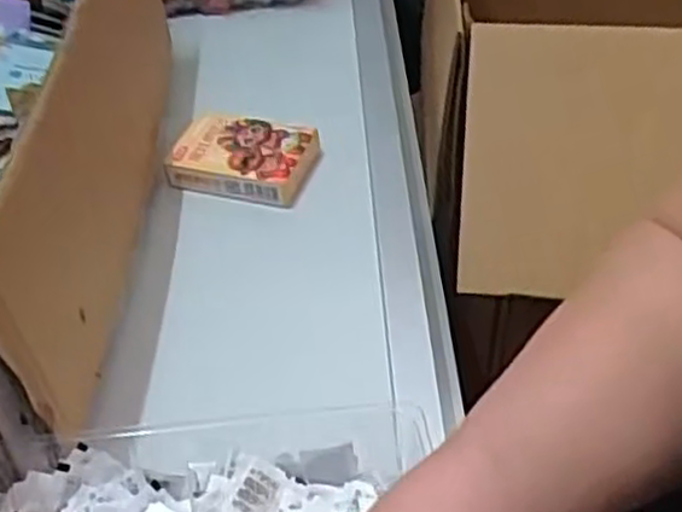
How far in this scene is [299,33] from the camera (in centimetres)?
76.0

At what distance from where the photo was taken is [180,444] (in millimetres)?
674

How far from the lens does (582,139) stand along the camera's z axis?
0.513 metres

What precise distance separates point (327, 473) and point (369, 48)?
59.4cm

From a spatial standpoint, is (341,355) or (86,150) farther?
(341,355)

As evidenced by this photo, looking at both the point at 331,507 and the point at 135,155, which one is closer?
the point at 331,507

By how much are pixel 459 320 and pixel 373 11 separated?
0.366 metres

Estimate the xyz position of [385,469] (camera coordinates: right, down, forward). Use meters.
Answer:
(0.037, 0.177, 0.722)

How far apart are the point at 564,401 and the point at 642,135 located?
0.875 ft

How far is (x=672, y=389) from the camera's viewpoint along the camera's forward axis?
0.307 metres

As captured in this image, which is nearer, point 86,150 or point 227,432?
point 86,150

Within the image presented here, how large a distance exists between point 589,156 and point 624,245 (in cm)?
17.0

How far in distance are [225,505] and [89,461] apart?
0.215 ft

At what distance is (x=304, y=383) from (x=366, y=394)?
0.053m

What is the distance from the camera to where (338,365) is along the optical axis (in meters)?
0.692

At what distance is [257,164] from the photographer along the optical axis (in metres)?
0.586

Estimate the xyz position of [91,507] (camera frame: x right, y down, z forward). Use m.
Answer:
(-0.112, 0.112, 0.383)

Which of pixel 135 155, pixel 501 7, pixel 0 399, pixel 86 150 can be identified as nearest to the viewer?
pixel 0 399

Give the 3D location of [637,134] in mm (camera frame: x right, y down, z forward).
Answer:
(171, -70, 511)

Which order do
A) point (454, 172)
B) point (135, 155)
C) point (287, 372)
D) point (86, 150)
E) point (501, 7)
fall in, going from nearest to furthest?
point (86, 150), point (135, 155), point (454, 172), point (287, 372), point (501, 7)

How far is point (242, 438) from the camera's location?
0.691m

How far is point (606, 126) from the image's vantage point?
51.0 centimetres

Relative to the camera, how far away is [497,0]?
1.066 meters
